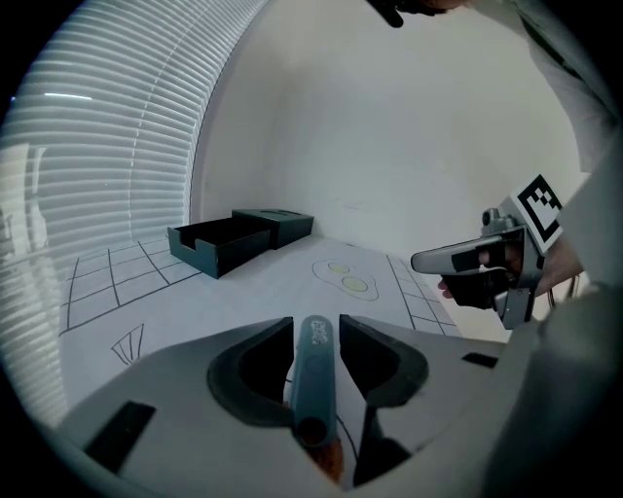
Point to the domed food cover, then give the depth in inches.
I can't see the domed food cover here.
